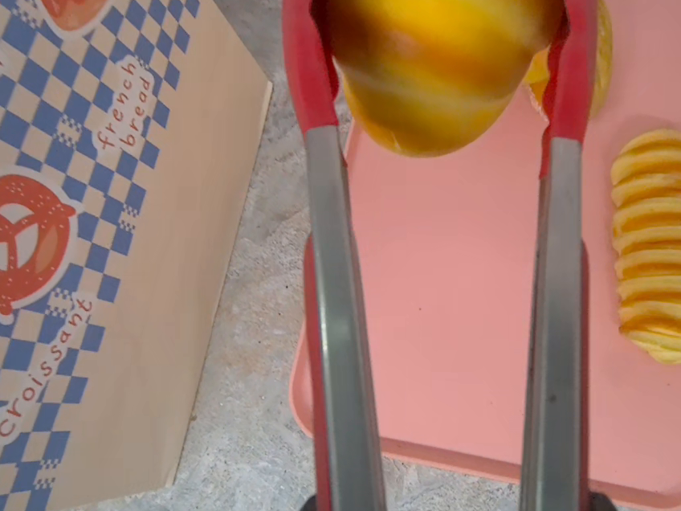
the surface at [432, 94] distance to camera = 0.11 metres
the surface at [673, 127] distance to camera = 0.35 metres
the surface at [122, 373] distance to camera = 0.33 metres
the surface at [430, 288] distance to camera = 0.37 metres
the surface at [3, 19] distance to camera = 0.24 metres
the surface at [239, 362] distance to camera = 0.39 metres
